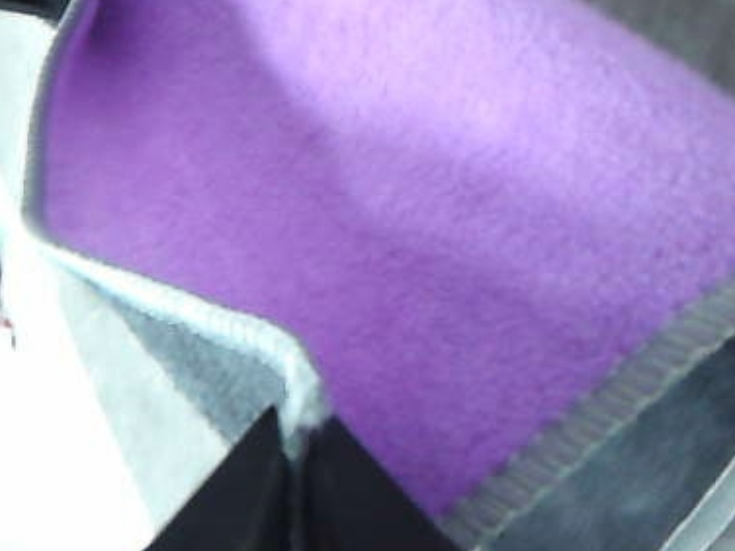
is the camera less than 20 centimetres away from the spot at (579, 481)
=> Yes
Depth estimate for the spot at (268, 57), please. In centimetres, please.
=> 20.3 centimetres
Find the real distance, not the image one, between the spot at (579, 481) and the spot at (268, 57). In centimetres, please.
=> 11.3 centimetres
